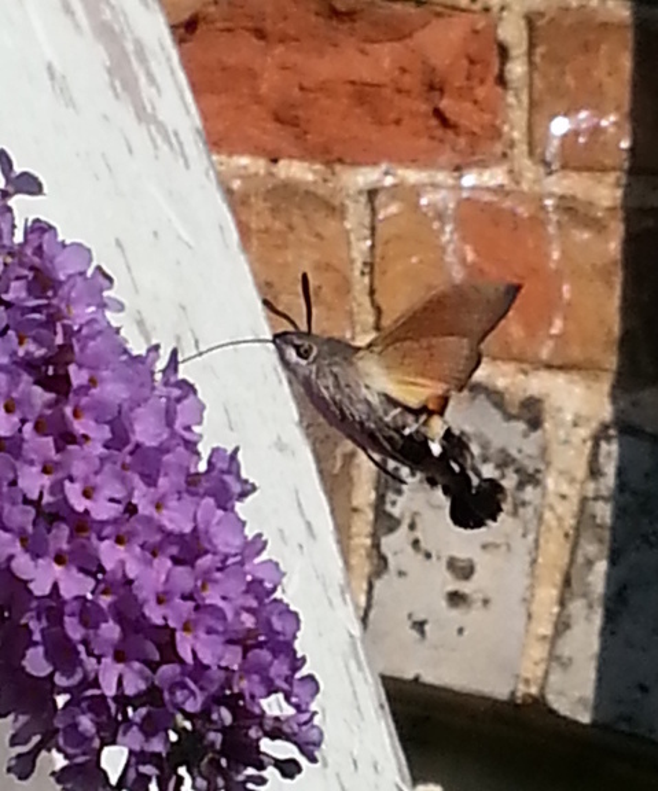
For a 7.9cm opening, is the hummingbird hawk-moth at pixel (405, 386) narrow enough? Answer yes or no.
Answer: Yes.
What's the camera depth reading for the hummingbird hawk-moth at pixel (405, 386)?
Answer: 37.8cm.
